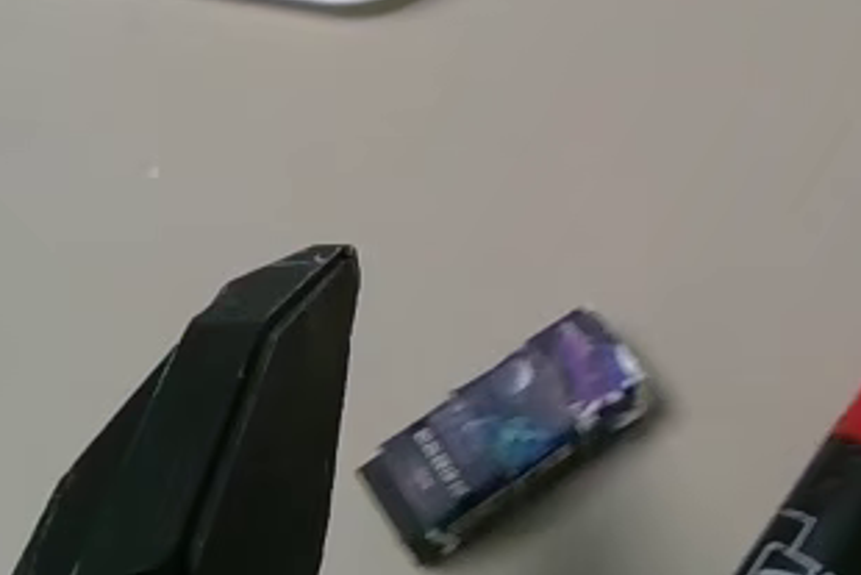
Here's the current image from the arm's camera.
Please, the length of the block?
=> 4 cm
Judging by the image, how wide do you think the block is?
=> 2 cm
